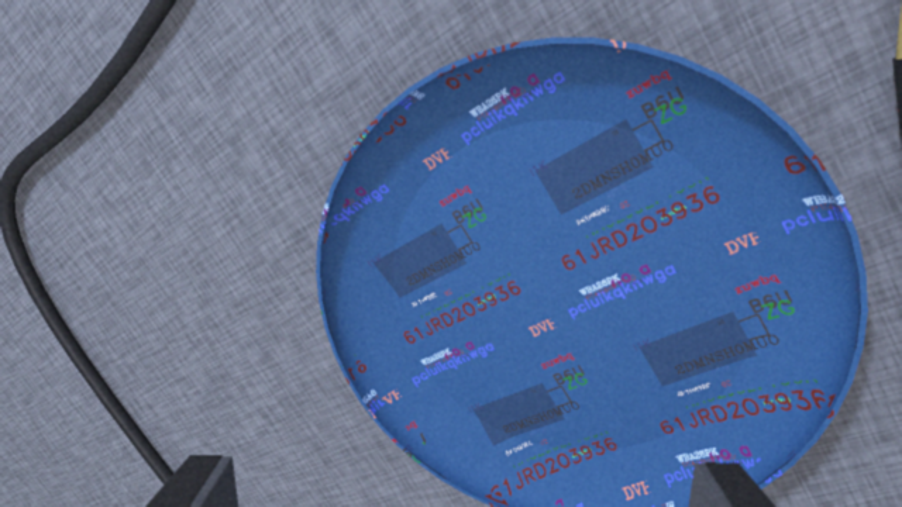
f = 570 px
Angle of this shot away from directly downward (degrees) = 28
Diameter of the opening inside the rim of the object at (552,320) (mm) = 170
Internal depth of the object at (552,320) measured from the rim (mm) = 15
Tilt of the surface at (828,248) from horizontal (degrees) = 35
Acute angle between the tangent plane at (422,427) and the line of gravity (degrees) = 60
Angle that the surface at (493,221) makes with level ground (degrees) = 0
